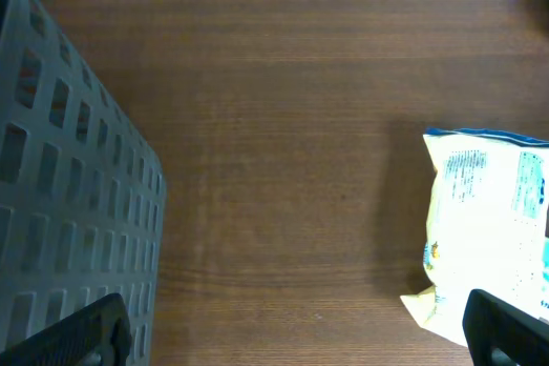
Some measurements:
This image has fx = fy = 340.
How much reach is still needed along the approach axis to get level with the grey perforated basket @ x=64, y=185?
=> 3.8 in more.
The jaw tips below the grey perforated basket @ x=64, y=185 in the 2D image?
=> Yes.
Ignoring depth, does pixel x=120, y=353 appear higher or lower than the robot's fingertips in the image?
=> In the image, pixel x=120, y=353 appears lower than the robot's fingertips.
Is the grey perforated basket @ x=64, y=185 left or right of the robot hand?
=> For the grey perforated basket @ x=64, y=185, it's left.
